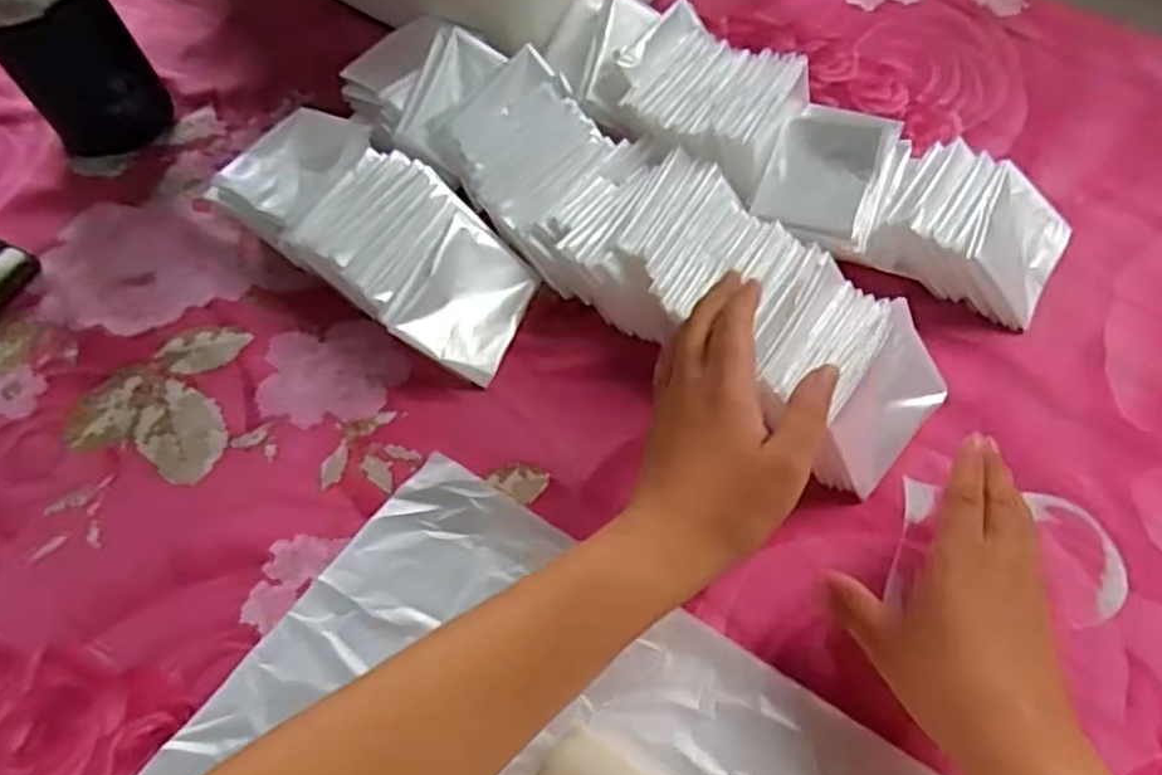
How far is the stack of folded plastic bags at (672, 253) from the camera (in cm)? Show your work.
Endpoints: (461, 103), (916, 431)
Physical span ≈ 33.0 cm
Span in the image = √((916 - 461)² + (431 - 103)²) = 561 px
Focal length ≈ 780 px
Depth = focal length × physical span / span in the image = 780 × 33.0 / 561 = 45.9 cm
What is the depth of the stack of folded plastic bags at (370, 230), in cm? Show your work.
Endpoints: (257, 140), (517, 327)
Physical span ≈ 19.5 cm
Span in the image = √((517 - 257)² + (327 - 140)²) = 320 px
Depth = focal length × physical span / span in the image = 780 × 19.5 / 320 = 47.5 cm
